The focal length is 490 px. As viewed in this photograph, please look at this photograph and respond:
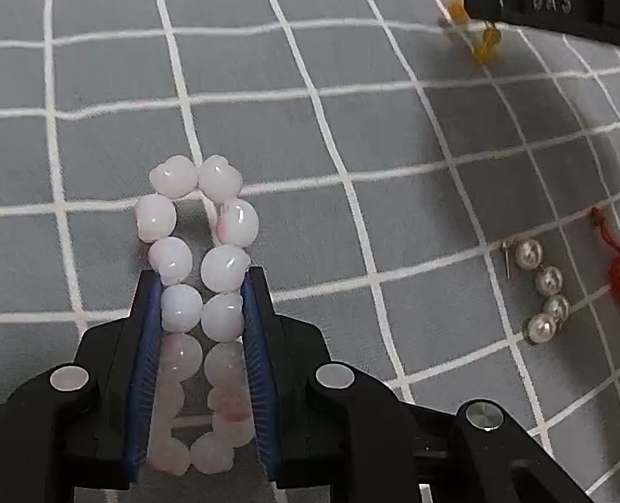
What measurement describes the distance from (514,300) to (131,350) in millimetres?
148

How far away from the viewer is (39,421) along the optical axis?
63 millimetres

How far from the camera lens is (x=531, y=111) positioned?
220 millimetres

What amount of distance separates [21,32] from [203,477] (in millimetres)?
178

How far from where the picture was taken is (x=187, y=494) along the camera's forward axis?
13.0 cm

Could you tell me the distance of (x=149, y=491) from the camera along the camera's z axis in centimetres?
12.7

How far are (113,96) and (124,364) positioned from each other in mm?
116

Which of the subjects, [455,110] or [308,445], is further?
[455,110]

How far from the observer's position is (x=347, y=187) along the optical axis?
0.175 m

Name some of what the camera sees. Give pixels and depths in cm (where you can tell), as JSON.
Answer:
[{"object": "pale pink bead bracelet", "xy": [198, 242]}, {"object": "grey checked bed", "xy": [122, 45], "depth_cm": 16.8}, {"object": "pearl pin", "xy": [542, 289], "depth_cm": 18.3}]

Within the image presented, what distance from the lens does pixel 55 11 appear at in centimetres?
16.6

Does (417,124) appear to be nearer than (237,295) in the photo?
No

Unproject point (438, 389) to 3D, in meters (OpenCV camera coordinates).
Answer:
(0.046, 0.048, 0.163)

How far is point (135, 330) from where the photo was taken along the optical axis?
0.297ft

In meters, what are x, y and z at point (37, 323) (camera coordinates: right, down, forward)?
(-0.080, 0.025, 0.131)

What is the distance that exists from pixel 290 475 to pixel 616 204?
0.226m

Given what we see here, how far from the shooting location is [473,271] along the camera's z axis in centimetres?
18.1

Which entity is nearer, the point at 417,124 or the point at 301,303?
the point at 301,303
